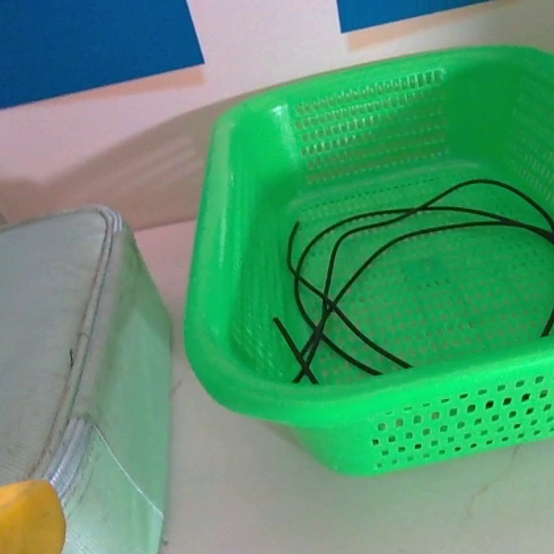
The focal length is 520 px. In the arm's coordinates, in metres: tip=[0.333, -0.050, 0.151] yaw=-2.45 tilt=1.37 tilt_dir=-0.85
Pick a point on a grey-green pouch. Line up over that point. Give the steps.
Grey-green pouch: pixel (30, 327)
Where the gripper would land: below the image
Offset right in the image ≈ -0.151 m
Offset up in the image ≈ 0.144 m
Image right, in the arm's axes = (cos(yaw), sin(yaw)) = (cos(-2.45), sin(-2.45)) = (-0.770, -0.638)
Image up, in the arm's axes = (-sin(yaw), cos(yaw)) = (0.638, -0.770)
Move = offset right · image right + offset up · image up = -0.151 · (-0.770, -0.638) + 0.144 · (0.638, -0.770) = (0.208, -0.015) m
Target = tip + move = (0.333, -0.050) + (0.208, -0.015) = (0.541, -0.065) m
Length of the move = √(0.208² + (-0.015)²) = 0.209 m
Already lined up (within 0.02 m)? 0.209 ≥ 0.02, so no
